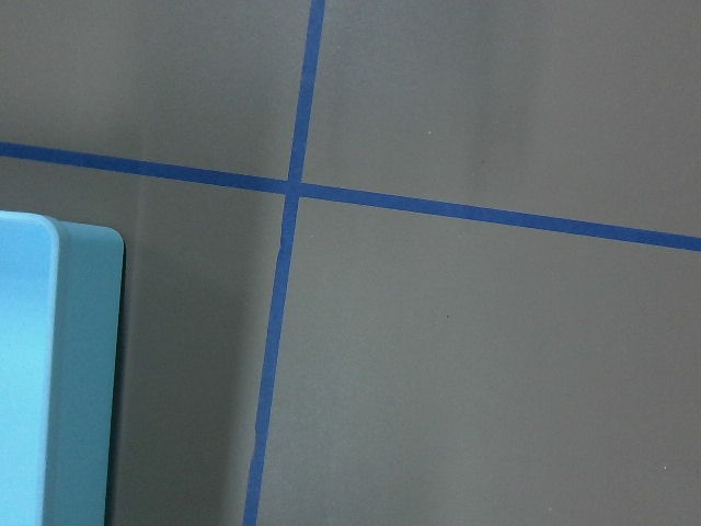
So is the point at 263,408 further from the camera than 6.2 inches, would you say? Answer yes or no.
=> yes
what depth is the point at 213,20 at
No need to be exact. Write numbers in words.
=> fourteen inches
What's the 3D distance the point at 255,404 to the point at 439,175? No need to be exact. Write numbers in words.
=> nine inches
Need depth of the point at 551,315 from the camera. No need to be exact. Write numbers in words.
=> fifteen inches
